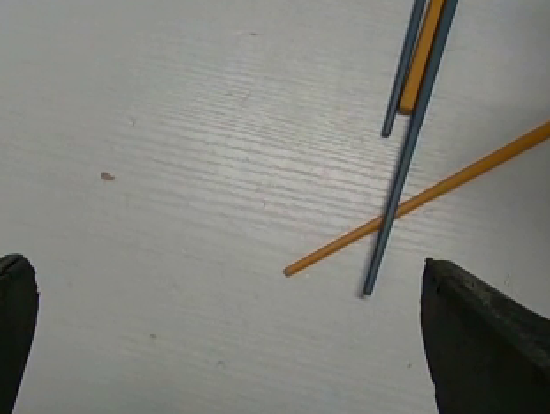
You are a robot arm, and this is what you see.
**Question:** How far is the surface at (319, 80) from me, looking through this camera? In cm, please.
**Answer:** approx. 34.5 cm

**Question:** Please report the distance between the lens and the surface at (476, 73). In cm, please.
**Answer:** approx. 34.9 cm

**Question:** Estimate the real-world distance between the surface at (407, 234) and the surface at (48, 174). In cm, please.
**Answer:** approx. 17.6 cm

